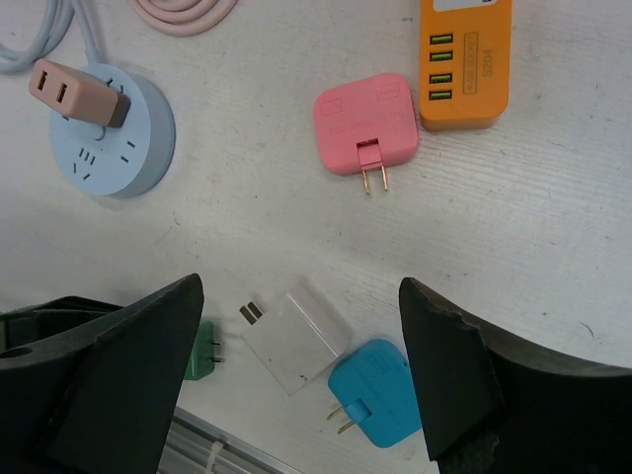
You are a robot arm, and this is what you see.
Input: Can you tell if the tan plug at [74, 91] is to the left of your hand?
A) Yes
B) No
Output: A)
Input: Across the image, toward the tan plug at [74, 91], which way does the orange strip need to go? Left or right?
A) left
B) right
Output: A)
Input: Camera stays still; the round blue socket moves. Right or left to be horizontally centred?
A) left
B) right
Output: B)
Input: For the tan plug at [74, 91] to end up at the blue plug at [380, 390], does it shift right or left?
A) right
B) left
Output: A)
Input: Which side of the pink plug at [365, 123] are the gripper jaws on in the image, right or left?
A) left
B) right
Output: A)
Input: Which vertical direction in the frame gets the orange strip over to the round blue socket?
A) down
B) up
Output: A)
